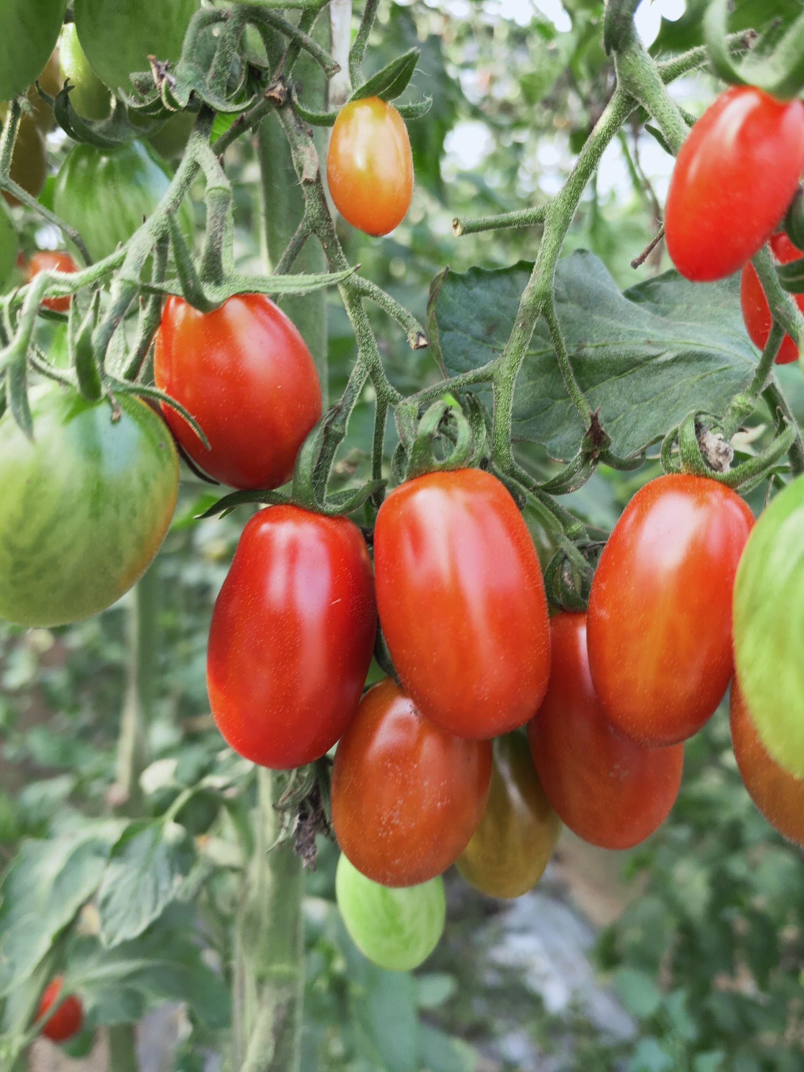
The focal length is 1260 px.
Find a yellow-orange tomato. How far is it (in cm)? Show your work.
Pixel: (512, 826)
Edges: (501, 896), (522, 735)
Size in the image = sqrt((522 - 501)^2 + (896 - 735)^2) = 162 px
Real size ≈ 3.5 cm
Depth = focal length * real size / size in the image = 1260 * 3.5 / 162 = 27.2 cm
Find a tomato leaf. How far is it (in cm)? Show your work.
Pixel: (603, 347)
Edges: (429, 325), (753, 367)
Size in the image = sqrt((753 - 429)^2 + (367 - 325)^2) = 327 px
Real size ≈ 7.3 cm
Depth = focal length * real size / size in the image = 1260 * 7.3 / 327 = 28.1 cm
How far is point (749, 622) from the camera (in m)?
0.191
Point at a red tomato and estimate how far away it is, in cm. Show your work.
Pixel: (462, 603)
Edges: (434, 474), (492, 735)
Size in the image = sqrt((492 - 434)^2 + (735 - 474)^2) = 267 px
Real size ≈ 4.7 cm
Depth = focal length * real size / size in the image = 1260 * 4.7 / 267 = 22.2 cm
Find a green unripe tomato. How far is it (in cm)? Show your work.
Pixel: (111, 194)
Edges: (54, 196), (185, 202)
Size in the image = sqrt((185 - 54)^2 + (202 - 196)^2) = 131 px
Real size ≈ 2.9 cm
Depth = focal length * real size / size in the image = 1260 * 2.9 / 131 = 27.9 cm
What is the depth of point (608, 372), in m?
0.277
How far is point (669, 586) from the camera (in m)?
0.216
